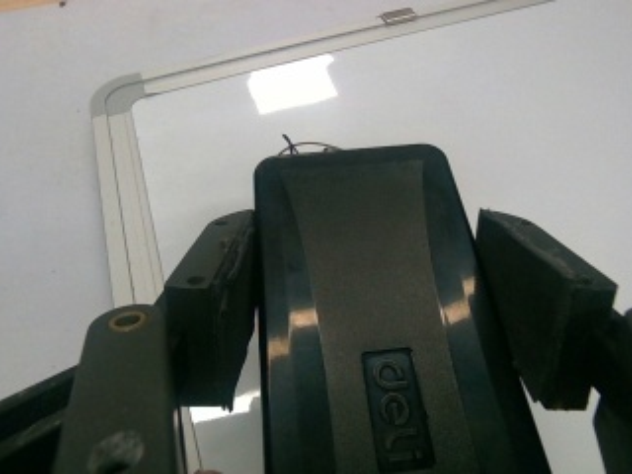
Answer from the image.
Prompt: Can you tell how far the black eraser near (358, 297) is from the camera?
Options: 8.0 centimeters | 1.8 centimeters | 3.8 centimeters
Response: 8.0 centimeters

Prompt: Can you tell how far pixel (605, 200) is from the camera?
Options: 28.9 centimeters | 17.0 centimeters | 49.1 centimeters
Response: 17.0 centimeters

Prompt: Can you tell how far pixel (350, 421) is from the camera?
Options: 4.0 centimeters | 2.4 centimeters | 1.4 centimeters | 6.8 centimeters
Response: 6.8 centimeters

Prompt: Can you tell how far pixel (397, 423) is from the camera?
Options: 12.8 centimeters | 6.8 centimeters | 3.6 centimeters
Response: 6.8 centimeters

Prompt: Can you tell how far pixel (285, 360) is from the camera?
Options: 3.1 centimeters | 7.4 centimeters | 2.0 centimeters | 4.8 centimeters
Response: 7.4 centimeters

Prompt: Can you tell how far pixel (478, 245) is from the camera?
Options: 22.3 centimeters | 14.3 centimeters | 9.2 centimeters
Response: 9.2 centimeters

